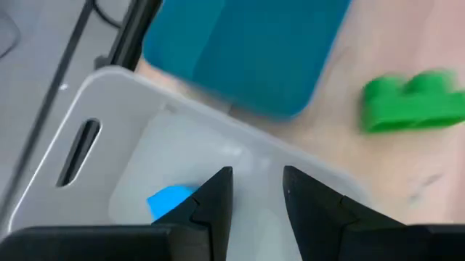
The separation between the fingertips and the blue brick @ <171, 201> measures 101 mm.
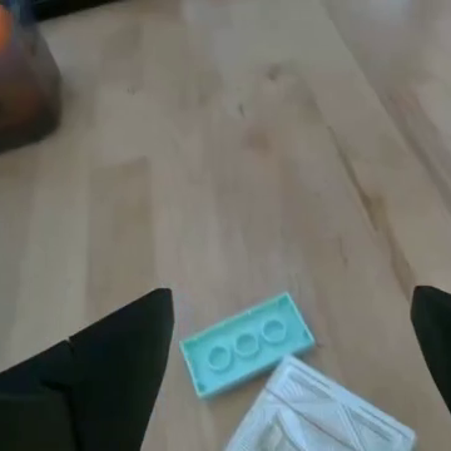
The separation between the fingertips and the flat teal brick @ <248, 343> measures 107 mm.
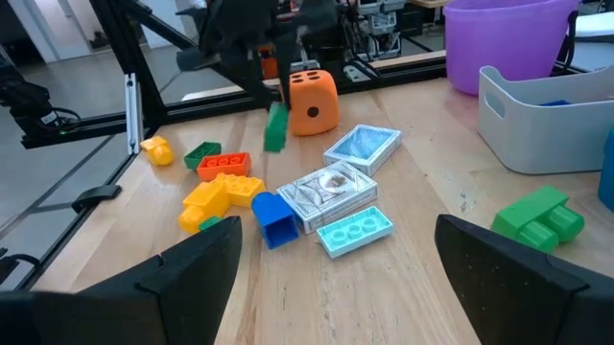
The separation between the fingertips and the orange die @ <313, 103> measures 356 mm.
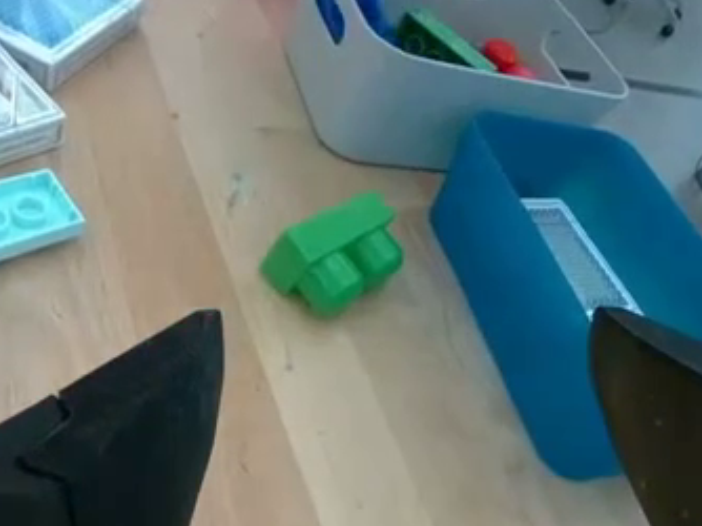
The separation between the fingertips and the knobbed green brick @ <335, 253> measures 195 mm.
